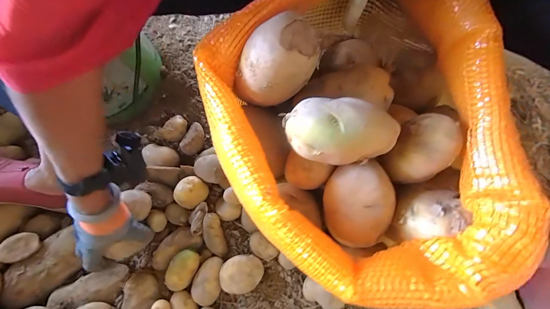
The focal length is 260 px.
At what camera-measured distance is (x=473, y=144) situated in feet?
0.642

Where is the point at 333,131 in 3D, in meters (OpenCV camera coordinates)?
(0.040, -0.016, 0.177)

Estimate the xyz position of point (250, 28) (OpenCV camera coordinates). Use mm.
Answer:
(-19, -100, 206)

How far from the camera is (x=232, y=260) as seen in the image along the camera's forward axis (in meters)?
0.432

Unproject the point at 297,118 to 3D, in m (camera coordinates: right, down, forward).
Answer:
(0.017, -0.027, 0.195)

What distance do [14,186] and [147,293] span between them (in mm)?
293

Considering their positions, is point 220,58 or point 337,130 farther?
point 220,58

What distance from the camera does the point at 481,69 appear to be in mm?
201

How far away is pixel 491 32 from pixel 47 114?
15.28 inches

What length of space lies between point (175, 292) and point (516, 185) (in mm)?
496

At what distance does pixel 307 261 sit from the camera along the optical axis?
6.86 inches

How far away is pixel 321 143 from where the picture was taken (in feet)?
0.596

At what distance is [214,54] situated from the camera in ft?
0.675

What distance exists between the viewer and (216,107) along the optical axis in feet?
0.670

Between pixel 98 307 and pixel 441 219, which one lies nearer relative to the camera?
pixel 441 219

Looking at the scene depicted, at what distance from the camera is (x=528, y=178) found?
0.575 feet

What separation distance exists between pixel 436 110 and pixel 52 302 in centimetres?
65.3

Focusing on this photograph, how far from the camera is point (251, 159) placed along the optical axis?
19.3 cm

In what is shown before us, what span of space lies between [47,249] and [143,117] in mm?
295

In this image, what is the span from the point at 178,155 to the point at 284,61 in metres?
0.413

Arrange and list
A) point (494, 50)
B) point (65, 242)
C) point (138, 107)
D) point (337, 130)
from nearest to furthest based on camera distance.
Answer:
point (337, 130) → point (494, 50) → point (65, 242) → point (138, 107)

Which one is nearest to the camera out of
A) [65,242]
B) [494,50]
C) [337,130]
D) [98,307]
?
[337,130]

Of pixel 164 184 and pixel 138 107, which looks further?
pixel 138 107
